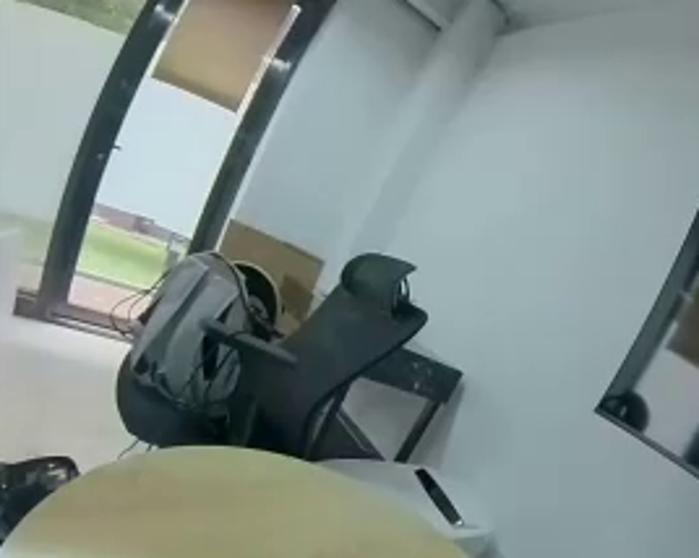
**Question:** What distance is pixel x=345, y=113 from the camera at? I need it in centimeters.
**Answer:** 232.4

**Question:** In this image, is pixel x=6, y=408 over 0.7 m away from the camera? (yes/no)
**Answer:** Yes.

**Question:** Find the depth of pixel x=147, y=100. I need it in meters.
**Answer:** 2.158

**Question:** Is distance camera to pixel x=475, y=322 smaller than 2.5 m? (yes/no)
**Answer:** Yes.

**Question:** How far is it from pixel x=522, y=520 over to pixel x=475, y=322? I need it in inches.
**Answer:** 29.1

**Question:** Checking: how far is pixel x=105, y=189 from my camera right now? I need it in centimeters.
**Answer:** 215.2

